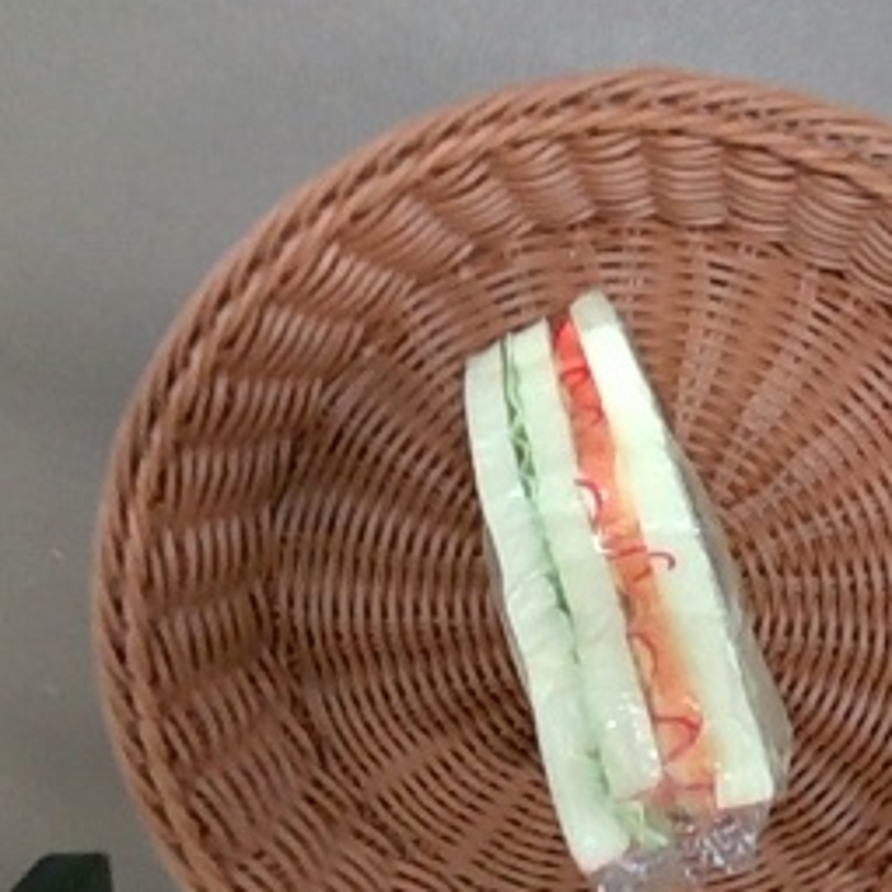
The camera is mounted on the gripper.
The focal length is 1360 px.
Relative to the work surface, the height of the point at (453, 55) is 0.000 meters.
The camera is 0.405 meters above the work surface.
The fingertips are 0.251 meters off the work surface.
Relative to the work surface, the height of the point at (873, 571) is 0.017 meters.
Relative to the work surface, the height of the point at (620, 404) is 0.064 meters.
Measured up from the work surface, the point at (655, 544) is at 0.093 meters.
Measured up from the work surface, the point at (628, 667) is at 0.115 meters.
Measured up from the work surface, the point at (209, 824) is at 0.047 meters.
